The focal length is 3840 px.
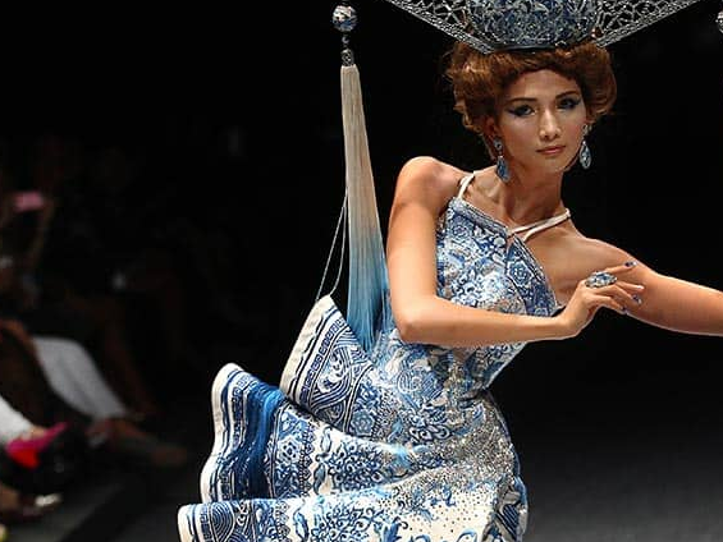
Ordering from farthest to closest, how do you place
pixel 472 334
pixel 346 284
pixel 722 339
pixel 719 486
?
pixel 722 339, pixel 719 486, pixel 346 284, pixel 472 334

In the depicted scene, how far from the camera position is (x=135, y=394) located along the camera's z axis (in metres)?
14.5

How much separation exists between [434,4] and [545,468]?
625 cm

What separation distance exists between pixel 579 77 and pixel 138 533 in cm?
631

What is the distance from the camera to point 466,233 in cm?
652

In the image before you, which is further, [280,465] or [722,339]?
[722,339]

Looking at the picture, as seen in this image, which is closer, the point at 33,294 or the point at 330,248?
the point at 330,248

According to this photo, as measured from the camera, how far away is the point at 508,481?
650cm

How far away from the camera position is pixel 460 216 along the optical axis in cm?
654

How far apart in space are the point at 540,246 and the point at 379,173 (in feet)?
1.95

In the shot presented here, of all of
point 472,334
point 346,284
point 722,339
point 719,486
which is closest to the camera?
point 472,334

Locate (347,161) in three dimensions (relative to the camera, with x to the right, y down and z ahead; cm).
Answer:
(-2, -19, 658)

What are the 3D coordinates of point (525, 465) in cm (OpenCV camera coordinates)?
(54, 64, 1261)

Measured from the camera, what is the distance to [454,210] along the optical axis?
655cm

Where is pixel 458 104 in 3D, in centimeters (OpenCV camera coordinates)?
(17, -28, 656)

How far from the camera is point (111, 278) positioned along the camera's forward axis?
47.7 ft

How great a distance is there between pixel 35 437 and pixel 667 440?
2.55m

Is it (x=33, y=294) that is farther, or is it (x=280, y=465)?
(x=33, y=294)

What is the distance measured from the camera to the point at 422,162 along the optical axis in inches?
259

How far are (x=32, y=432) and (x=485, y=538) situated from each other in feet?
17.5

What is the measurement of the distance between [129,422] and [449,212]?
7.27 m

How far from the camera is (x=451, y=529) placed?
6.24 meters

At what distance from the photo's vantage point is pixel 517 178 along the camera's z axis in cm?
649
